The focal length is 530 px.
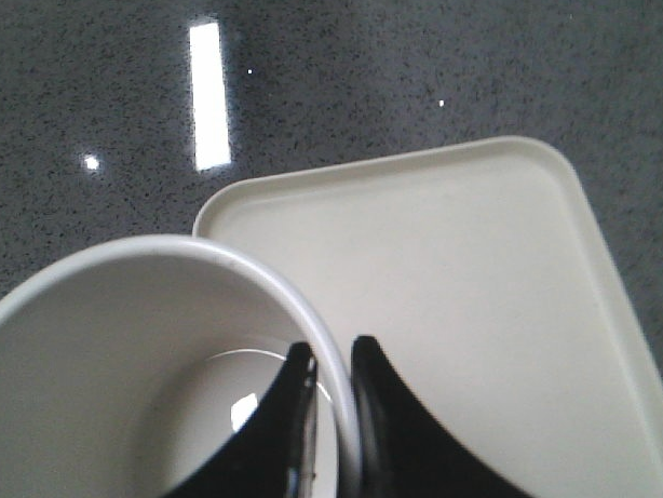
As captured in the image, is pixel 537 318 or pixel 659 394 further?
pixel 537 318

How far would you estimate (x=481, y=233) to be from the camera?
0.306m

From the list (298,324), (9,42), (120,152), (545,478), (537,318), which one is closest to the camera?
(298,324)

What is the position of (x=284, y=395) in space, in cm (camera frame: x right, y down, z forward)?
(-0.8, 2.4, 8.9)

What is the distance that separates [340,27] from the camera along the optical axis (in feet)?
1.311

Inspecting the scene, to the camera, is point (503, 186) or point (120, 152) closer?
point (503, 186)

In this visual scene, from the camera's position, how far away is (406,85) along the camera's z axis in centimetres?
36.7

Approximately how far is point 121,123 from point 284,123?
11.6 centimetres

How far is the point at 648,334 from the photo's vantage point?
27.3cm

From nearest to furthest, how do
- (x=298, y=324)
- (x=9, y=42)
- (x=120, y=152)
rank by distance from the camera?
(x=298, y=324)
(x=120, y=152)
(x=9, y=42)

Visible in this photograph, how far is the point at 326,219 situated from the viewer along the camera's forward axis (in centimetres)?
32.1

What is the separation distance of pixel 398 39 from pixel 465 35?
0.048m

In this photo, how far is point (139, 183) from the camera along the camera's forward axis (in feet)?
1.143

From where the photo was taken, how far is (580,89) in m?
0.351

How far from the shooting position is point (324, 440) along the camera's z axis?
3.02 inches

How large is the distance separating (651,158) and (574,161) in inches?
1.74

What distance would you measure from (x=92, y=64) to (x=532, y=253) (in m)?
0.344

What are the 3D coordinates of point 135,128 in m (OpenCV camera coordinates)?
(-0.137, -0.085, 0.372)

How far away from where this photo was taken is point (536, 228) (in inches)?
11.97

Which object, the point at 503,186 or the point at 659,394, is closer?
the point at 659,394

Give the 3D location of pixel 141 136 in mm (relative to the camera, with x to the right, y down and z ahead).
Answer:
(-131, -78, 367)

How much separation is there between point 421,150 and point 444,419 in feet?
0.542

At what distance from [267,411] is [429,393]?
19.7 centimetres
